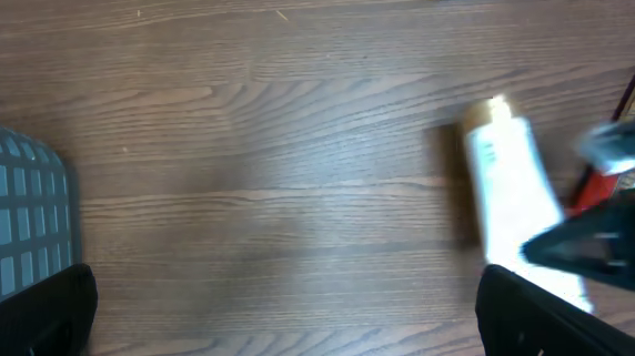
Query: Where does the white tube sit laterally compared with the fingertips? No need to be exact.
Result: 22 centimeters to the right
